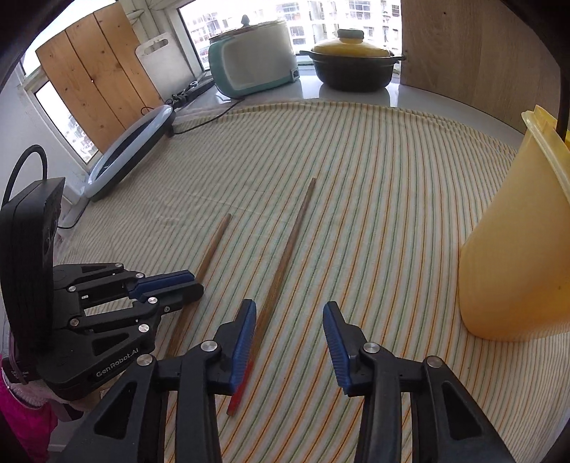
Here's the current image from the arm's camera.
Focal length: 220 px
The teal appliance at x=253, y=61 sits 11.6 in from the camera.
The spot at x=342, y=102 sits 10.8 in from the camera.
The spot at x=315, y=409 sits 4.8 in from the camera.
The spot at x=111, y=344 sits 3.5 in from the camera.
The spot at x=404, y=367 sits 2.6 in from the camera.
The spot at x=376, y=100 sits 11.3 in from the camera.
